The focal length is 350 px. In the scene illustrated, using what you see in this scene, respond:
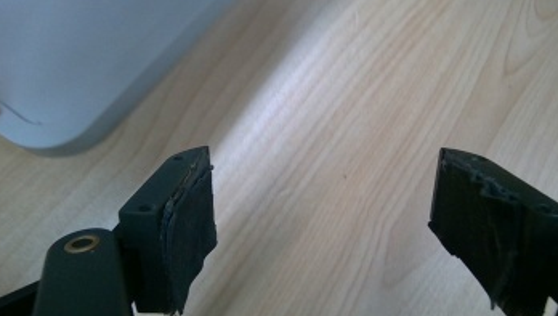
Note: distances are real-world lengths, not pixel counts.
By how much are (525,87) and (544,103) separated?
0.042ft

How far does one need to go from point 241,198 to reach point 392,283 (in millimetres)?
73

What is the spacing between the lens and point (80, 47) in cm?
15.2

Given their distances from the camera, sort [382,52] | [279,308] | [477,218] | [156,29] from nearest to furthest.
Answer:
[477,218], [279,308], [156,29], [382,52]

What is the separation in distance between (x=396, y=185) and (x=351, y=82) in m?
0.05

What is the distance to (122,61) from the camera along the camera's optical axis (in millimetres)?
151

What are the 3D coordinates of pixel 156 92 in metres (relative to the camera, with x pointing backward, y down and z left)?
(-0.158, -0.029, 0.055)

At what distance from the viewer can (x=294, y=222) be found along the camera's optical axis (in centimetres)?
14.7

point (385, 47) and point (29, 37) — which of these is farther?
point (385, 47)

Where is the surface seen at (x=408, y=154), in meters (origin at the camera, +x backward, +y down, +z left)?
(-0.161, -0.001, -0.060)

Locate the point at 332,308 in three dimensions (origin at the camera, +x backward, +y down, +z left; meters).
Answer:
(-0.138, 0.061, -0.022)

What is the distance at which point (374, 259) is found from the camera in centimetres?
14.6

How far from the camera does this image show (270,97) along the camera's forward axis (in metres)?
0.16

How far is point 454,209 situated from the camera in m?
0.09

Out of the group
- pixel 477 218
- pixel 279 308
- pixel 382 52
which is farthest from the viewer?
pixel 382 52

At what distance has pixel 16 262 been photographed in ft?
0.43

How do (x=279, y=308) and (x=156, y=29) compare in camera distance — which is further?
(x=156, y=29)

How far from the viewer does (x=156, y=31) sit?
0.514ft

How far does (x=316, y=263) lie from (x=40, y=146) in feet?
0.39

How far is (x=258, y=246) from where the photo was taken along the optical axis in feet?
0.47

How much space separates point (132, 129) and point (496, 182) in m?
0.14

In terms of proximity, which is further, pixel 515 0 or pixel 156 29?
pixel 515 0

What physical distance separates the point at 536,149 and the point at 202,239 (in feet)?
0.56
